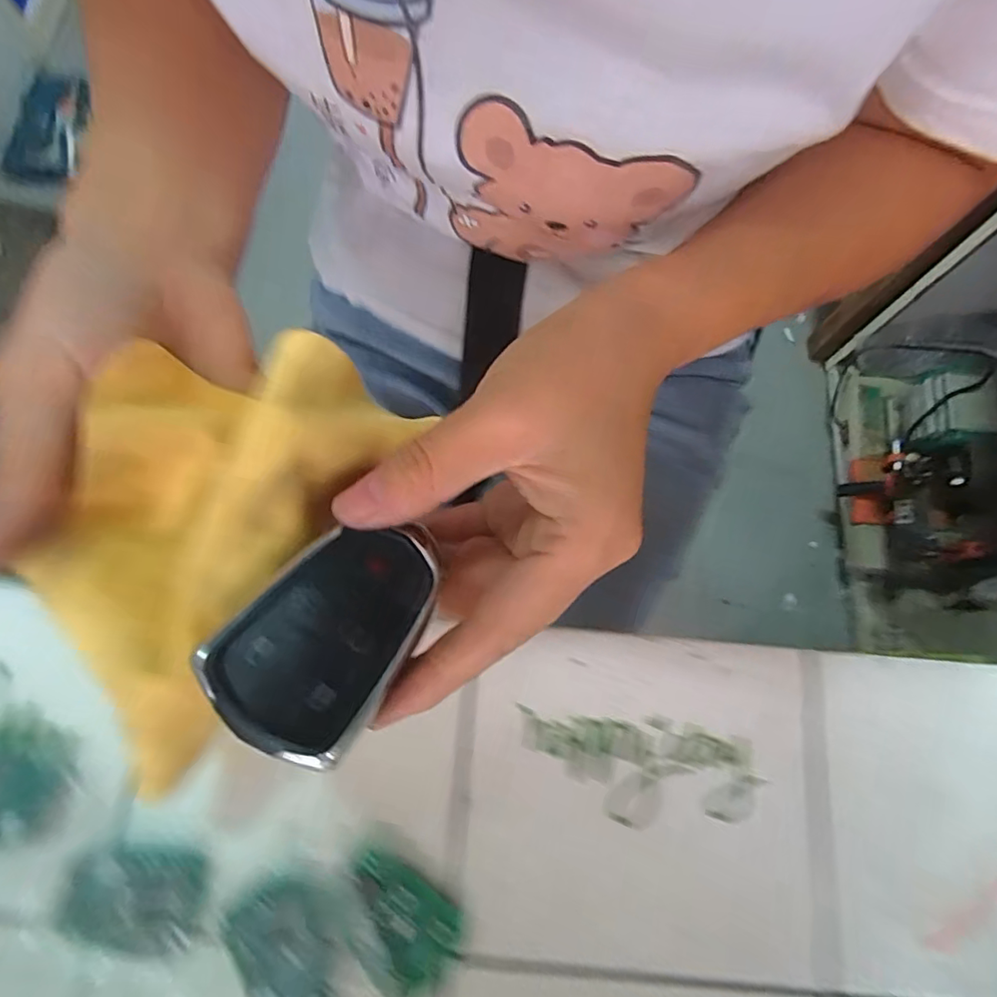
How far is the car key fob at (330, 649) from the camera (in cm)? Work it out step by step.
Edge pixels: (230, 732), (428, 548)
True span ≈ 7.0 cm
Span in pixels = √((428 - 230)² + (732 - 548)²) = 270 px
Focal length ≈ 530 px
Distance from the camera = focal length · true span / span in pixels = 530 · 7.0 / 270 = 13.7 cm
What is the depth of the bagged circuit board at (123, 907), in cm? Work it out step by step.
Edge pixels: (60, 900), (206, 899)
True span ≈ 4.7 cm
Span in pixels = √((206 - 60)² + (900 - 899)²) = 146 px
Distance from the camera = focal length · true span / span in pixels = 530 · 4.7 / 146 = 17.1 cm
